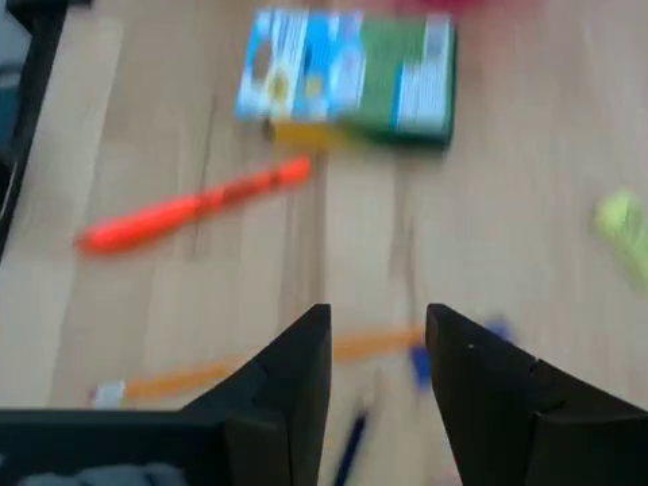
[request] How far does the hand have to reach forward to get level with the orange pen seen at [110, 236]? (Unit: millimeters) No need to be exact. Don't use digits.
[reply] one hundred twenty-five millimetres
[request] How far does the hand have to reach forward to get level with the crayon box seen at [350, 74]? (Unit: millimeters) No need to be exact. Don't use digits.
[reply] one hundred fifty-nine millimetres
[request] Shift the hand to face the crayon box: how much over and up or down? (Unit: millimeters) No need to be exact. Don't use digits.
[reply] two millimetres left / fifty-eight millimetres up
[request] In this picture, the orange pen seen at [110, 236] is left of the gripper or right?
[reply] left
